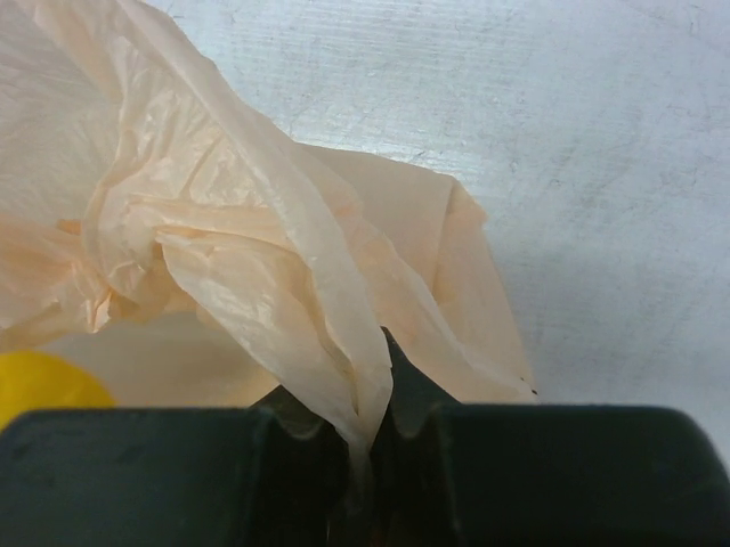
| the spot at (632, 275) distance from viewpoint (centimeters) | 19 |
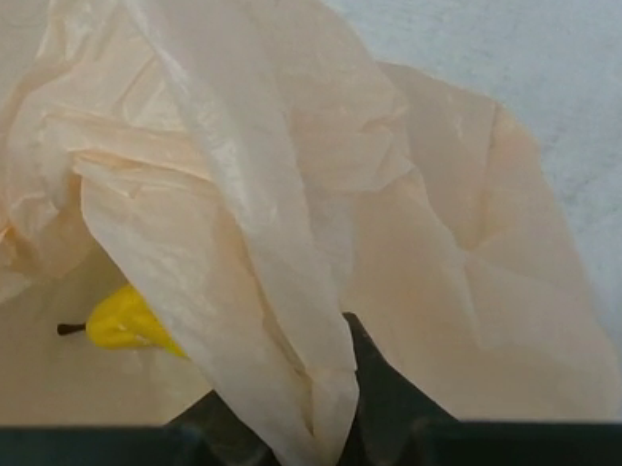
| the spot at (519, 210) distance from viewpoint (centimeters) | 24 |
